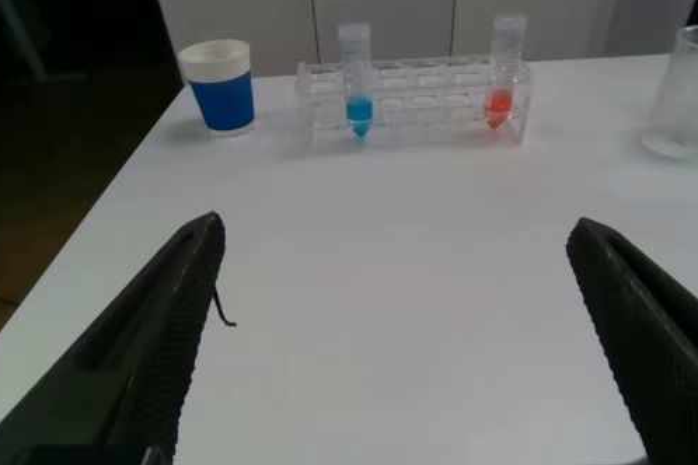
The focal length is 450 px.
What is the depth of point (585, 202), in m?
0.40
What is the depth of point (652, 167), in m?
0.44
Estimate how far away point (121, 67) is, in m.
3.02
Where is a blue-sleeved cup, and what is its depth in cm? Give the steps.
Location: (219, 94)
Edge pixels: (212, 41), (220, 135)
Size in the image = √((220 − 212)² + (135 − 41)²) = 94 px
True size ≈ 10.6 cm
Distance from the camera = focal length × true size ÷ size in the image = 450 × 10.6 ÷ 94 = 50.7 cm
